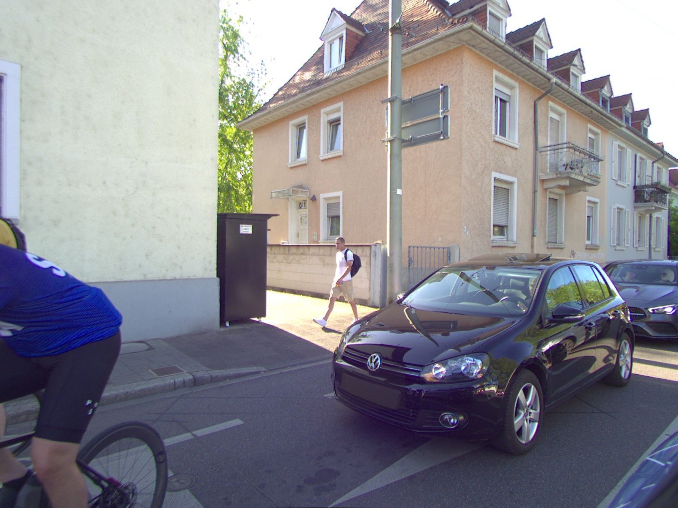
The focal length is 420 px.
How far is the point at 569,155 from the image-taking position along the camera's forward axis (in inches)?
682

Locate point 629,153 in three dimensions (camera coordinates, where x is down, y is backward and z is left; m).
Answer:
(-5.13, -22.90, -15.39)

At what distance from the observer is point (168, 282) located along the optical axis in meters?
6.55

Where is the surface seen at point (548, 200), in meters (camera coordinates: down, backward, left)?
(-1.96, -16.15, -7.88)

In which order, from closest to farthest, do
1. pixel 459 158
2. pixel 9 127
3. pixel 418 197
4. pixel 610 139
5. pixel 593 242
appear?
pixel 9 127, pixel 459 158, pixel 418 197, pixel 593 242, pixel 610 139

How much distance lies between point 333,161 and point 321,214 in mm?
2068

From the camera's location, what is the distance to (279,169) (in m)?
19.1

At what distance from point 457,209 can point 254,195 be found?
11.4 m

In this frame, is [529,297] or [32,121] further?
[32,121]

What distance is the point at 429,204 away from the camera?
13108mm

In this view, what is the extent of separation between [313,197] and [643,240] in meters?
21.0

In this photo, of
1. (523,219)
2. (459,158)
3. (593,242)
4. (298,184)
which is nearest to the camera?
(459,158)

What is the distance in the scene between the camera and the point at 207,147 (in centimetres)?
699

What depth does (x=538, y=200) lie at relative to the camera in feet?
50.0

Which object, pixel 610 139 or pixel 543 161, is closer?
pixel 543 161

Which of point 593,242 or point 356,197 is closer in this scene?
point 356,197

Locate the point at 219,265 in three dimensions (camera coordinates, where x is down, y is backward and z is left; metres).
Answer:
(0.20, -7.51, 2.16)

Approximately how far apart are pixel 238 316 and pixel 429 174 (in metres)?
8.02

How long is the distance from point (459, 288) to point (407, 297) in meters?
1.05

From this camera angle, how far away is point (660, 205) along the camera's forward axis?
82.7ft

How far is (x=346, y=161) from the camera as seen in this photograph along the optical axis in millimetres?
15758

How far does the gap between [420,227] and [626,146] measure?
16614 millimetres

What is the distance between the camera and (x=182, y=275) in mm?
6754
